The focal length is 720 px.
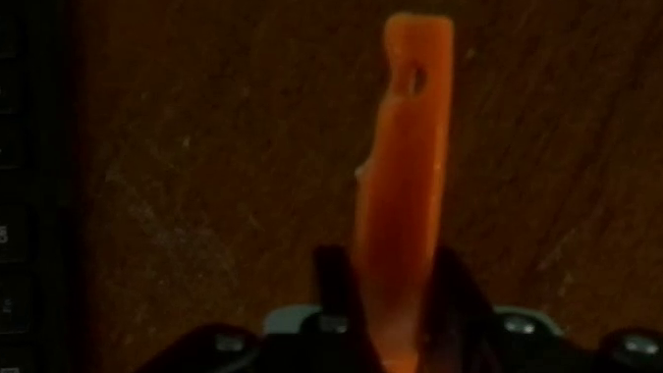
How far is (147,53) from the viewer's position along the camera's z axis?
254 millimetres

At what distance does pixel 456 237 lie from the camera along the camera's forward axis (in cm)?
25.1

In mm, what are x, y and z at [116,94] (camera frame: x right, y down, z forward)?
(-77, -33, 252)

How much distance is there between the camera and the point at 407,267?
0.518 feet

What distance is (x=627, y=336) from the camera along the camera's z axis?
12.8 cm

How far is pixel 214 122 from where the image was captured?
25.2 centimetres

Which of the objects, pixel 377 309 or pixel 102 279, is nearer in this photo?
pixel 377 309

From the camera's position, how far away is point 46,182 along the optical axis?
237 mm

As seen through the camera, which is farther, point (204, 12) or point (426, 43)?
point (204, 12)

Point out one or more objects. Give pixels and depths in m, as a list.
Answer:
- orange handle (407, 148): 0.154 m

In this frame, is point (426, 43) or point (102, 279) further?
point (102, 279)

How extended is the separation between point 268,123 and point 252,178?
20 mm

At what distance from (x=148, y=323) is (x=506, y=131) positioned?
0.140 m

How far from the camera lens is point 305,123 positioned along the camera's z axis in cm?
25.3

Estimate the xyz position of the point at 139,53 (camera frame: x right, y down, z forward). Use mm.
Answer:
(-69, -48, 253)

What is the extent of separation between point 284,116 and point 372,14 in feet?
0.152

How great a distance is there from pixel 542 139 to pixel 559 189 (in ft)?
0.058

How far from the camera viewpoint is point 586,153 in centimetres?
25.4
